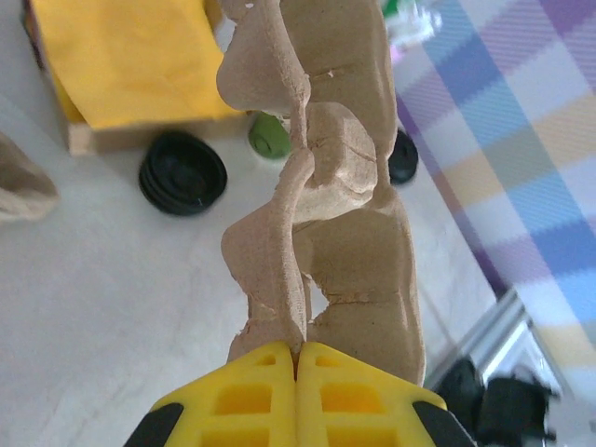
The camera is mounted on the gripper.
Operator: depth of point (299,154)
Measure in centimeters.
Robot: 10.3 cm
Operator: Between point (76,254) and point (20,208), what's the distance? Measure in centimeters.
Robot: 7.8 cm
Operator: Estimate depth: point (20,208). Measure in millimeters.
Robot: 287 mm
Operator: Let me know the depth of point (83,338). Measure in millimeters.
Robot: 333 mm
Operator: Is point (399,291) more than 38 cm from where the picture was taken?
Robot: no
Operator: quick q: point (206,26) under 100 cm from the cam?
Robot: yes
